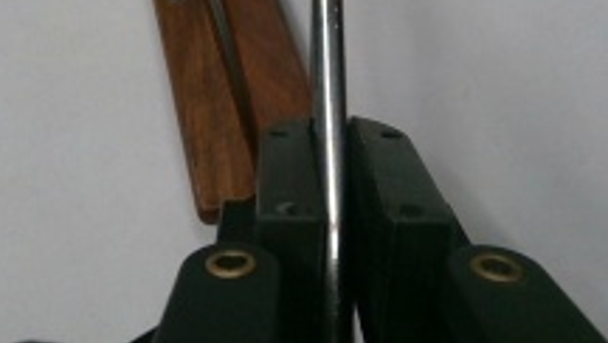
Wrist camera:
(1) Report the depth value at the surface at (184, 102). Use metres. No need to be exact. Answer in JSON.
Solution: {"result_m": 0.14}
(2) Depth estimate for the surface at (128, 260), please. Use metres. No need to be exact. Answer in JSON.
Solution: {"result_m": 0.14}
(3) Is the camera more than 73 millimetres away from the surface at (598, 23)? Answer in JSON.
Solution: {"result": true}
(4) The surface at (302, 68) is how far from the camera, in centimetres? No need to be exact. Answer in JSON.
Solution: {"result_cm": 14}
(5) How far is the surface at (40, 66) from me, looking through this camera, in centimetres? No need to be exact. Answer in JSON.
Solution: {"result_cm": 16}
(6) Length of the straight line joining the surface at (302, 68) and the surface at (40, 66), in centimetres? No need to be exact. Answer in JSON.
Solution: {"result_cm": 7}
